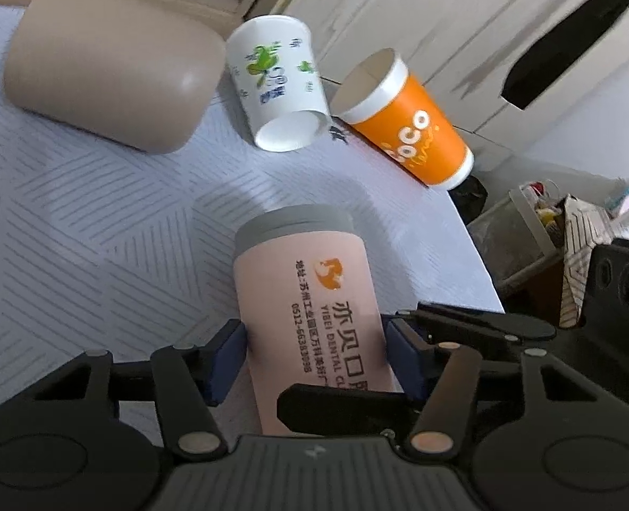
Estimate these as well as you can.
(1) How much more distant from the viewpoint is the orange paper cup at column 407, row 131 than the pink cup at column 308, row 311, in centimetres?
Solution: 18.6
(2) 8 centimetres: is the patterned tablecloth at column 16, row 226 farther than that from the camera?
Solution: yep
(3) For the white paper cup at column 279, row 83 and the point at column 385, row 166, which is farther from the camera?
Solution: point at column 385, row 166
(4) Give me the range from the camera to the beige cup at column 106, row 67. (in centimetres)
Solution: 14.7
